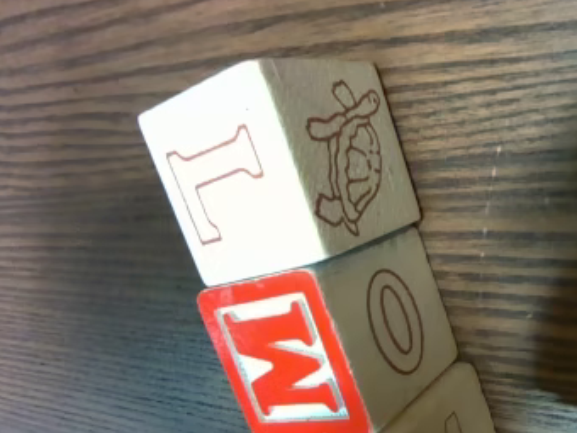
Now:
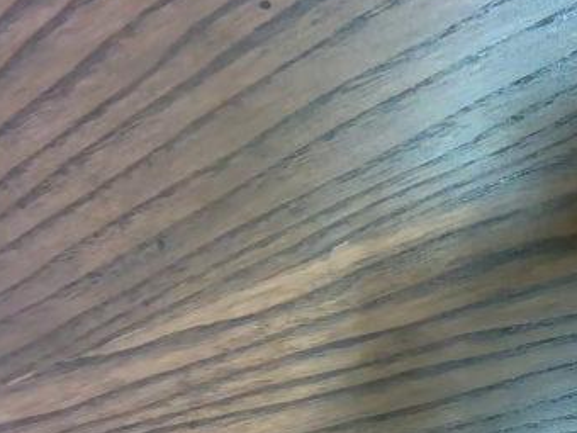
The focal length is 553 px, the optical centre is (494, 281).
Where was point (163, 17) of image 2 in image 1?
out of view
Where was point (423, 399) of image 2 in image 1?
out of view
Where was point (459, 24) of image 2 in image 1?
out of view
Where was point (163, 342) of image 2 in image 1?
out of view
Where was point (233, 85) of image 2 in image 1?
out of view
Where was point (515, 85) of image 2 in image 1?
out of view
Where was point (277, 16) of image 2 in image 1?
out of view
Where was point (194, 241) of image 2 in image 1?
out of view
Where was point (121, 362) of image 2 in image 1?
out of view
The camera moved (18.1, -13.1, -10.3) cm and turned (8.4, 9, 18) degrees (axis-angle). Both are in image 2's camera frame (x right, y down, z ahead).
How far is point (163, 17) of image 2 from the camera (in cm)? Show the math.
Match in image 1: out of view, so can't triangulate
Depth ≈ 12.6 cm
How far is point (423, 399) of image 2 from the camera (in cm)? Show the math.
Match in image 1: out of view, so can't triangulate
Depth ≈ 14.1 cm
